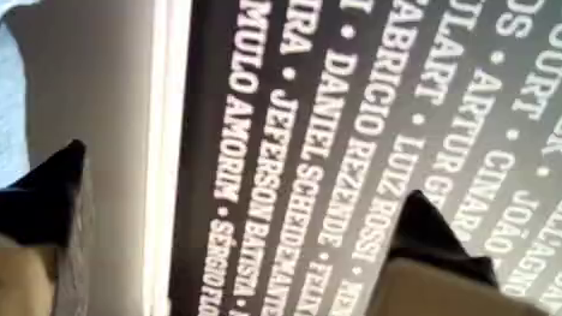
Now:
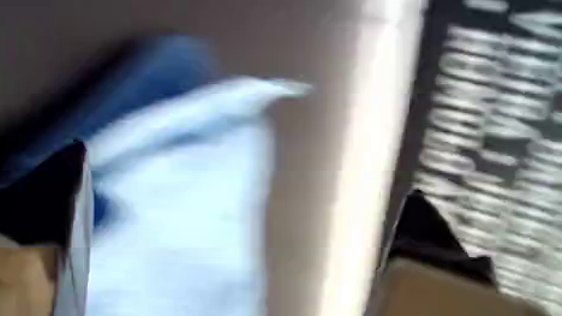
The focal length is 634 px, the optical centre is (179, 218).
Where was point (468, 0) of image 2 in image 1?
out of view
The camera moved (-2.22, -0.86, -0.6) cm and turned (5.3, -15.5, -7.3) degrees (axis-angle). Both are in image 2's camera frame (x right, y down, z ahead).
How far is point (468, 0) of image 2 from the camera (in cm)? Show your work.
In image 1: out of view, so can't triangulate
Estimated depth ≈ 51.6 cm
